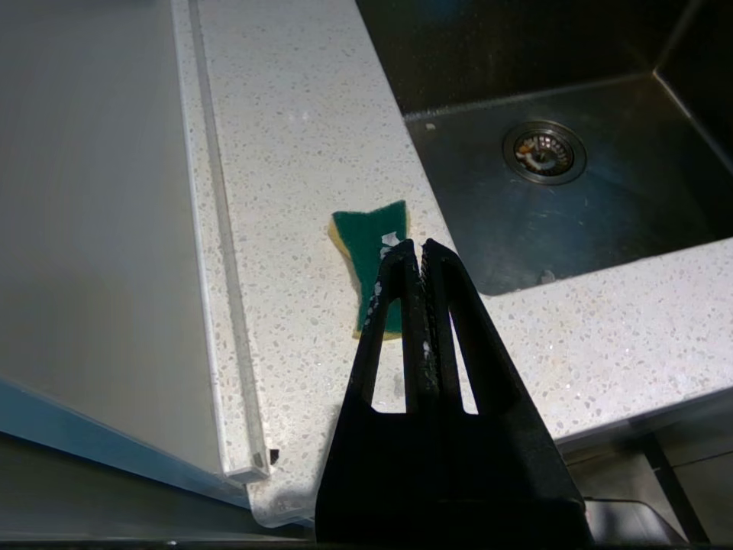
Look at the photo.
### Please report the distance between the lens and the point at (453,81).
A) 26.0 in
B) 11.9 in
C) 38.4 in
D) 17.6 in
A

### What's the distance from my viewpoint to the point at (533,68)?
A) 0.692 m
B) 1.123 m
A

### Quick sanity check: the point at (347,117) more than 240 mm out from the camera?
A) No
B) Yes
B

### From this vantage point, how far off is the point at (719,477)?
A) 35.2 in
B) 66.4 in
A

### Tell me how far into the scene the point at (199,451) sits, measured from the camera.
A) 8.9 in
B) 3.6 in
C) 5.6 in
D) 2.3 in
A

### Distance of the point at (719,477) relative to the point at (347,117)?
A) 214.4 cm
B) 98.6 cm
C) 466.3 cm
B

